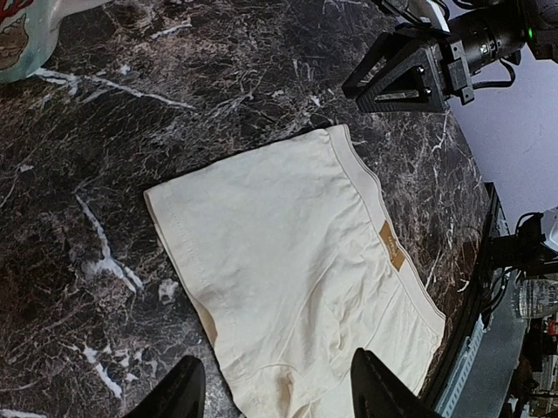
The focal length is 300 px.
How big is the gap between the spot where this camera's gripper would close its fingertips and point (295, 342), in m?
0.141

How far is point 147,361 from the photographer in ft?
0.533

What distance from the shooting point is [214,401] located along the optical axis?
7.04 inches

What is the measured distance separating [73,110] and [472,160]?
0.680m

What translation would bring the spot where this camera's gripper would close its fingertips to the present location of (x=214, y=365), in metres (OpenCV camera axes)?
(-0.042, 0.053, 0.093)

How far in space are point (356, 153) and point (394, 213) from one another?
8.7 centimetres

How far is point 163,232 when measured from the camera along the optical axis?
0.600ft

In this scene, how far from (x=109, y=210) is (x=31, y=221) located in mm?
52

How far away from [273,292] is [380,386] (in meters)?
0.157

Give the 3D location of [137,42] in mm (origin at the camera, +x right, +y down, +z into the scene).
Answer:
(-106, -133, 195)

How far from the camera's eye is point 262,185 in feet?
0.746

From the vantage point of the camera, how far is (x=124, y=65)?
0.187m

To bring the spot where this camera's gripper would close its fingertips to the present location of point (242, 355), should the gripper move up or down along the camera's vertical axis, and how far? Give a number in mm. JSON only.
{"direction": "down", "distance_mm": 50}

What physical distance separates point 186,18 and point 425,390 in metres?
0.509

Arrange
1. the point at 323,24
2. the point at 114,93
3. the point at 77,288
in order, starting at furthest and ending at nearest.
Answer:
the point at 323,24, the point at 114,93, the point at 77,288

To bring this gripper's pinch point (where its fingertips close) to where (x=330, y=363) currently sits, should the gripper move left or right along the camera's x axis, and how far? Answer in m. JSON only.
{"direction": "right", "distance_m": 0.049}

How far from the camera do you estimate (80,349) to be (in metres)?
0.141

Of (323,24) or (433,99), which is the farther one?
(323,24)

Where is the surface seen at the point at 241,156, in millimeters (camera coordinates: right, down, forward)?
(-22, -41, 223)

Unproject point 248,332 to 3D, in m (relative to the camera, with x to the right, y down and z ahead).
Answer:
(-0.017, 0.088, 0.202)

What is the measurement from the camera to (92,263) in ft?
0.516

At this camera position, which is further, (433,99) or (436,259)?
(436,259)

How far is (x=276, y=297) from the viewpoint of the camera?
22.1 cm

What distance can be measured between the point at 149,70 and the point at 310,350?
0.257 meters

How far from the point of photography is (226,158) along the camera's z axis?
0.215 metres

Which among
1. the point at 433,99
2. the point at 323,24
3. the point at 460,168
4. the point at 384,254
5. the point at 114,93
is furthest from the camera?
the point at 460,168

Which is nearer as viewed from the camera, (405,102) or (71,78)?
(71,78)
